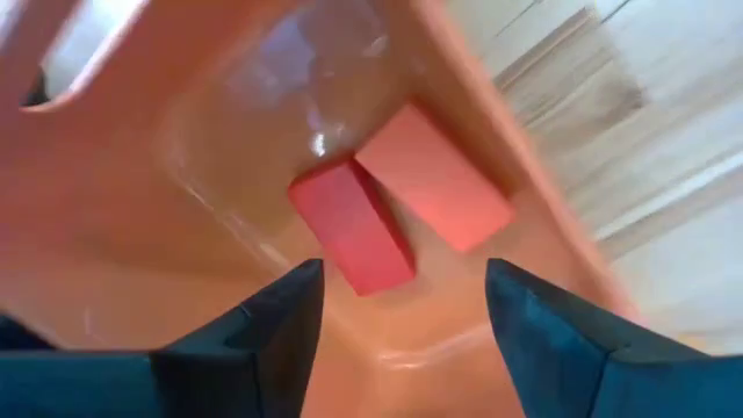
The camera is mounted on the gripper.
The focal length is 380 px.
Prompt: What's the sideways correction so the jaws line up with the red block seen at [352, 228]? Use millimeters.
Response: Approximately 19 mm to the left.

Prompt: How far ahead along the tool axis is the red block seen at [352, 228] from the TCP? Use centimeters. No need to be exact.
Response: I'd say 5 cm.

